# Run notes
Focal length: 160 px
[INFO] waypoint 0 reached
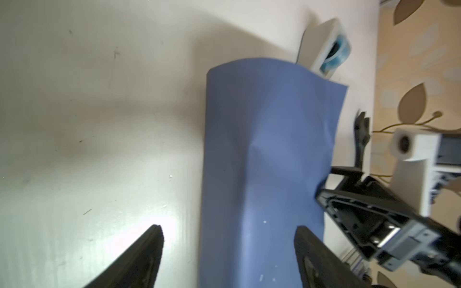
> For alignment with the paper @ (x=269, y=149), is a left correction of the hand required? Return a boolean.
false
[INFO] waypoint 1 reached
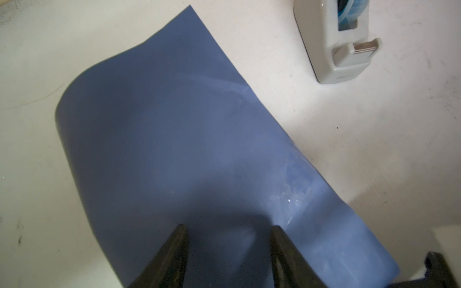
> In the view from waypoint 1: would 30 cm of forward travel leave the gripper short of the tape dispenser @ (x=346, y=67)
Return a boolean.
false
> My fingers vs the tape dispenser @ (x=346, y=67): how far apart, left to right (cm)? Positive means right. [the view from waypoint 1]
+12.7
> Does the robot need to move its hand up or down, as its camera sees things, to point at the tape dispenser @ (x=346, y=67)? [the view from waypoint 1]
up
